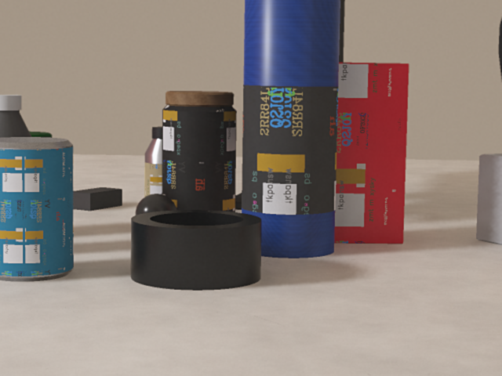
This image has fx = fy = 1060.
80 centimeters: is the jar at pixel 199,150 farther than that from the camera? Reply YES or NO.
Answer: YES
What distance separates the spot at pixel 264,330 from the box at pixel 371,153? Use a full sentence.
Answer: Taking depth into account, the spot at pixel 264,330 and the box at pixel 371,153 are 37.9 centimeters apart.
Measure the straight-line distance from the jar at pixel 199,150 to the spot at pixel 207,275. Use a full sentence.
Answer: In the real scene, the jar at pixel 199,150 and the spot at pixel 207,275 are separated by 32.1 centimeters, point to point.
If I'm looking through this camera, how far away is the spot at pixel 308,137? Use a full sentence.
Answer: The camera depth at the spot at pixel 308,137 is 94.5 centimeters.
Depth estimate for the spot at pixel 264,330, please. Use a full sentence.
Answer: The depth of the spot at pixel 264,330 is 69.2 centimeters.
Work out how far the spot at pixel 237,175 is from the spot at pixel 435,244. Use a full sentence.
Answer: In the real scene, the spot at pixel 237,175 and the spot at pixel 435,244 are separated by 68.2 centimeters, point to point.
